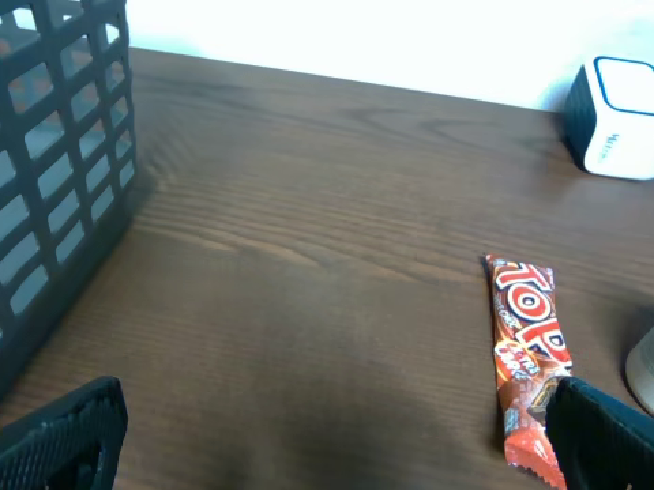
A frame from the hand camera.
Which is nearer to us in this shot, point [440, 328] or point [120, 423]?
point [120, 423]
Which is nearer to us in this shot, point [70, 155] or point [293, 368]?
point [70, 155]
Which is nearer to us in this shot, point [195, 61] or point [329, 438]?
point [329, 438]
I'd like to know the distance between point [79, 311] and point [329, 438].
6.8 inches
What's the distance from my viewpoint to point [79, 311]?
10.9 inches
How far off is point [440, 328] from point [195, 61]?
18.8 inches
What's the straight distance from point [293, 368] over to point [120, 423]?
6.7 inches
